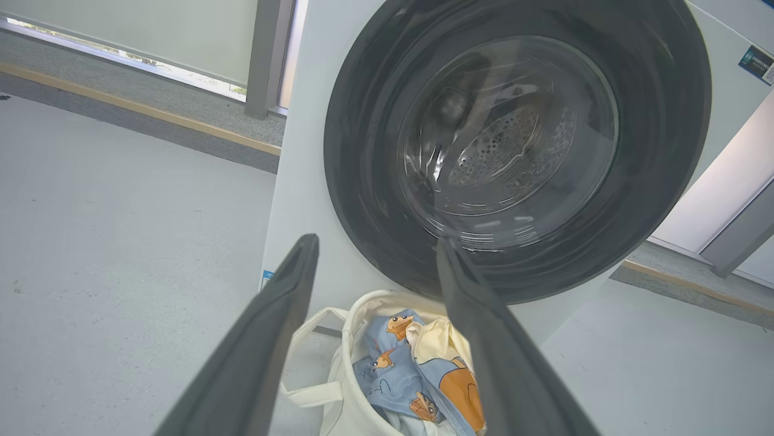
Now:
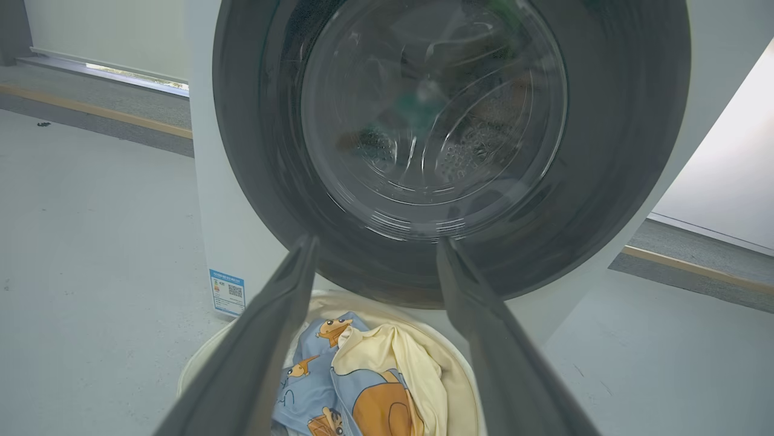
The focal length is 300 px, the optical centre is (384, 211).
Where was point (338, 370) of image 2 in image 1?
[418, 360]
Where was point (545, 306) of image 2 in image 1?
[562, 302]
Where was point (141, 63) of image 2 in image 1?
[121, 38]
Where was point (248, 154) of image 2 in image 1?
[350, 171]
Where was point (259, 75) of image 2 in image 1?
[377, 105]
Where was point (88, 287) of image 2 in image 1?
[110, 288]
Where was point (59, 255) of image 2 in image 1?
[65, 252]
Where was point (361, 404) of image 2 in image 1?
[445, 387]
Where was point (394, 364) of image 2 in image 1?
[456, 353]
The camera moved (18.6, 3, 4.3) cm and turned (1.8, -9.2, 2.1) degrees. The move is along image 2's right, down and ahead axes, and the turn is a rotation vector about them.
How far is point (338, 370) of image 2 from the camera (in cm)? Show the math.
Same point in image 1: (418, 360)
Lens distortion: small
Corrected for the turn = (418, 360) rotated by (-1.8, 9.2, -2.1) degrees = (475, 375)
Disparity in x = 475 - 338 = 137 px
Pixels from centre = 475 - 384 = 91 px
Depth = (focal length * move right - pixels from centre * move ahead) / disparity = (300 * 18.6 - 91 * 4.3) / 137 = (5580 - 391.3) / 137 = 5188.7 / 137 = 37.9 cm
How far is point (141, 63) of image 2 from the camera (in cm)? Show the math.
Same point in image 1: (121, 38)
Lens distortion: too large to triangulate
Depth by eye ~ 122.1 cm
